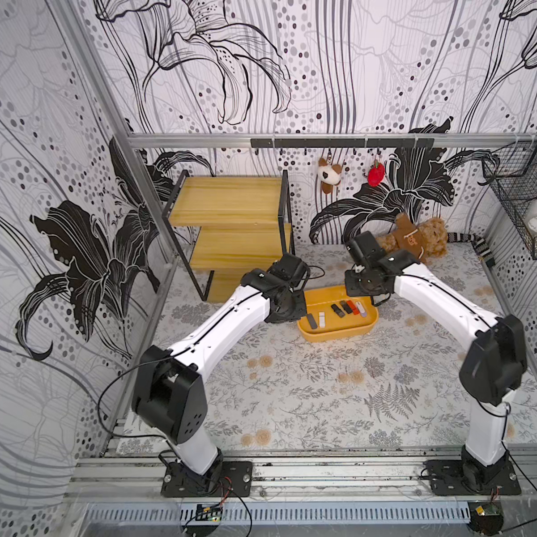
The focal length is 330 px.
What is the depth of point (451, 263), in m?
1.183
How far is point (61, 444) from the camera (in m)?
0.744
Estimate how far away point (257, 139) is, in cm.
92.0
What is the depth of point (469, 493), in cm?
73.0
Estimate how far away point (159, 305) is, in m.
1.126
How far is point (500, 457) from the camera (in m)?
0.637
